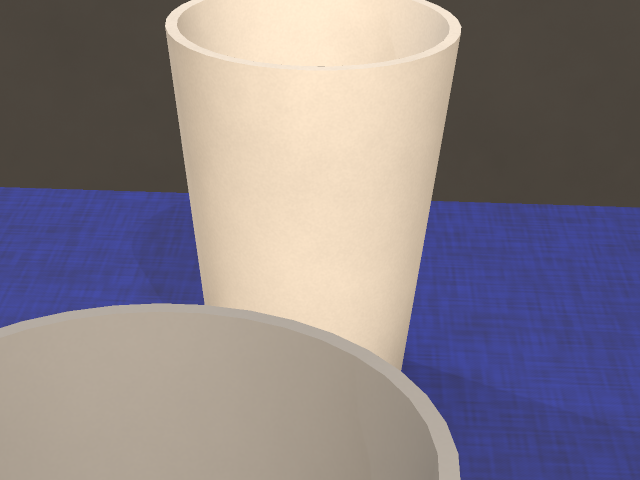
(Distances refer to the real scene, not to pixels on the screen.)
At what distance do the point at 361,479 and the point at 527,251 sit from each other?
0.875 feet

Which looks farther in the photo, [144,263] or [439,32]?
[144,263]

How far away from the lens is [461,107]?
0.78 metres

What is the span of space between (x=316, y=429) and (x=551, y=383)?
18.4cm

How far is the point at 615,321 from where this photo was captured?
0.43m

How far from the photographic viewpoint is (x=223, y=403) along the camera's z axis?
0.24 meters

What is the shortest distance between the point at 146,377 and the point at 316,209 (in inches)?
4.31

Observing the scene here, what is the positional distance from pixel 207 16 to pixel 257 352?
0.528ft

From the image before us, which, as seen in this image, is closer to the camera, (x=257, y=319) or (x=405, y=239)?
(x=257, y=319)

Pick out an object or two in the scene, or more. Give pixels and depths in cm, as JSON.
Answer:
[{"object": "cup", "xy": [313, 154], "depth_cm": 32.8}]

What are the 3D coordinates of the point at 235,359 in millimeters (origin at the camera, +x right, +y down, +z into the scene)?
(-15, 21, 233)

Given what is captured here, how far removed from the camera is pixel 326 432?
0.23 meters

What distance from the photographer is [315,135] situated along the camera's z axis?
12.81 inches

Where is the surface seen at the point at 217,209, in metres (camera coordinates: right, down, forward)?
(-0.026, -0.008, 0.348)

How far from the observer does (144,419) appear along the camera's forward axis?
0.781 ft

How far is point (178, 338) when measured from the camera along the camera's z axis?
23.4 cm

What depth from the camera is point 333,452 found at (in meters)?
0.23

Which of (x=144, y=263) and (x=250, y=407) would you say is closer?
(x=250, y=407)
